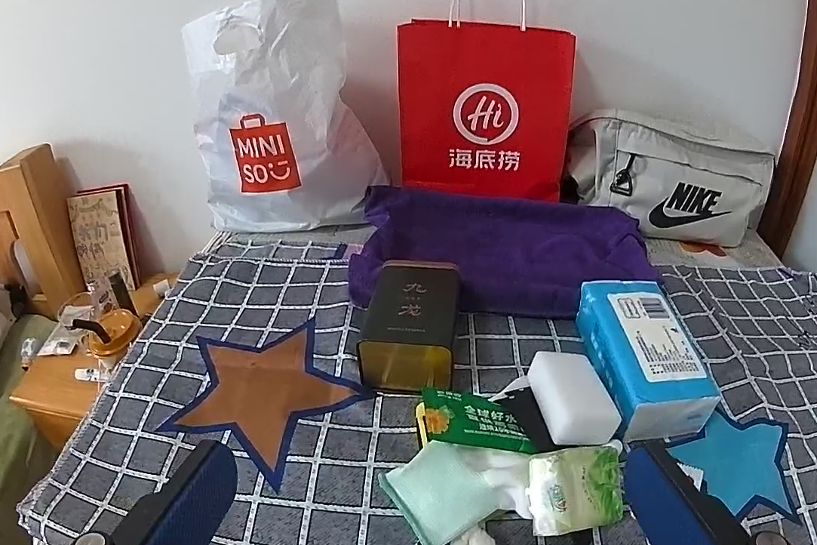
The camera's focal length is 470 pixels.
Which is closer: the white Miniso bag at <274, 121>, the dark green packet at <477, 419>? the dark green packet
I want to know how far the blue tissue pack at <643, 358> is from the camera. 36.1 centimetres
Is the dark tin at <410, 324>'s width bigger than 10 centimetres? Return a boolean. false
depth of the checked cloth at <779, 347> 44.1 centimetres
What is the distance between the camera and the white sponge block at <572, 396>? 33.3 centimetres
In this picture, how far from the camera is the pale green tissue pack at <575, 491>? 27.8 centimetres
